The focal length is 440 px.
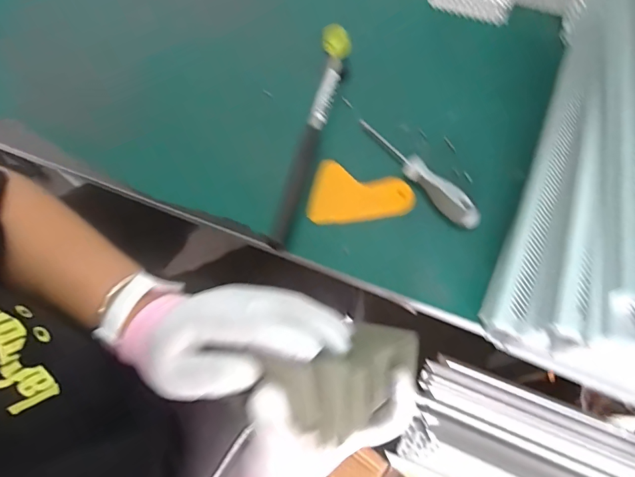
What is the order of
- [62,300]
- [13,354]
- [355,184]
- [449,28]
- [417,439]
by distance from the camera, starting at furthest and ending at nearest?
[449,28]
[417,439]
[355,184]
[62,300]
[13,354]

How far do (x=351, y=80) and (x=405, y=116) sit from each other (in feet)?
0.380

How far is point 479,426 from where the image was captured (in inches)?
20.10

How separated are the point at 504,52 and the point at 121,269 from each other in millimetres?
635

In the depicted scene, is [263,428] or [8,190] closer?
[263,428]

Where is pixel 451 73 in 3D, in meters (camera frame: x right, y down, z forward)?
(0.221, -0.271, 0.717)

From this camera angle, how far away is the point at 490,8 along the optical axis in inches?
20.63

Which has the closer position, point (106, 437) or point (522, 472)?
point (106, 437)

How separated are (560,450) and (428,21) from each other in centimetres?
61.1

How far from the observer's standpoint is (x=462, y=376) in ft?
1.716

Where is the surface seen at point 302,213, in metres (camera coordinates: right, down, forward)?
(-0.016, -0.026, 0.453)

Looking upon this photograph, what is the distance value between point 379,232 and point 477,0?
1.019 feet

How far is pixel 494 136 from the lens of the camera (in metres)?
0.733

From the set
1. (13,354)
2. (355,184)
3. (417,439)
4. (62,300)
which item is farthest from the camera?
(417,439)

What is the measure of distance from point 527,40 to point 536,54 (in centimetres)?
2.6

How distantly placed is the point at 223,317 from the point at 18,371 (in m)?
0.116

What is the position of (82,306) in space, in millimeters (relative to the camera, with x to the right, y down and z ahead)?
(-179, 51, 331)

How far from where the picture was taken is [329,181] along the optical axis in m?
0.458

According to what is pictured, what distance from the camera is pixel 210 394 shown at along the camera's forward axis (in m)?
0.281

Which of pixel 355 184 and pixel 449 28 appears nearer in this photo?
pixel 355 184

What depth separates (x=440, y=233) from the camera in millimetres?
467

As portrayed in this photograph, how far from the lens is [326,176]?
459 mm

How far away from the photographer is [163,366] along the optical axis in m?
0.290
